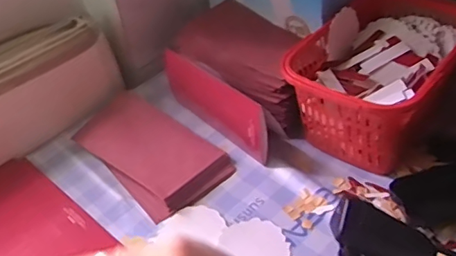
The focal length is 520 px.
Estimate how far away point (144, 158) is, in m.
0.602
